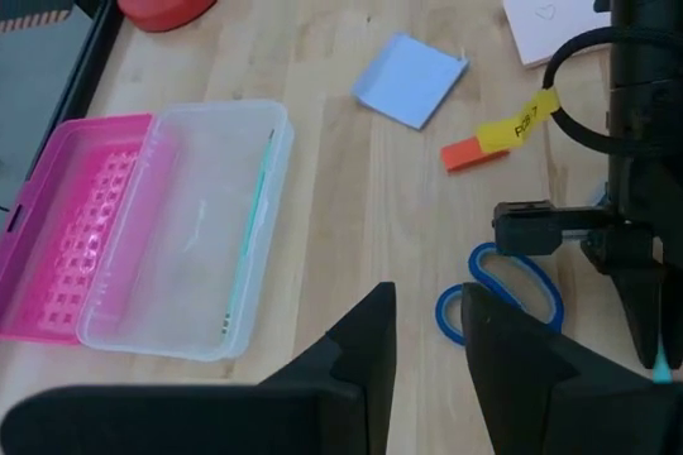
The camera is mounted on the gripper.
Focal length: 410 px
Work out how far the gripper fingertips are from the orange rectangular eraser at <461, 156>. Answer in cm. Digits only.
22.5
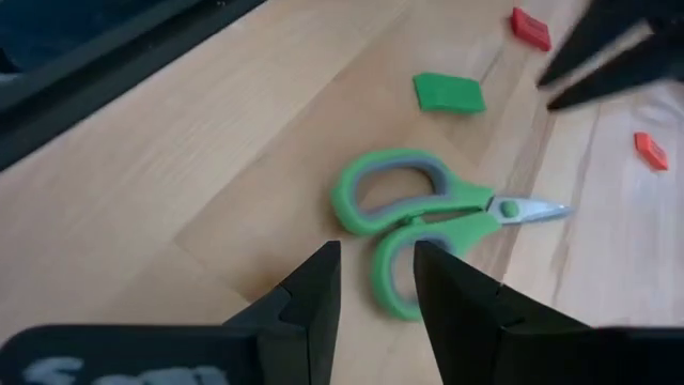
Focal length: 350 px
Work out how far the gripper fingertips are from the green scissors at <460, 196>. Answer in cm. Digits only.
8.5
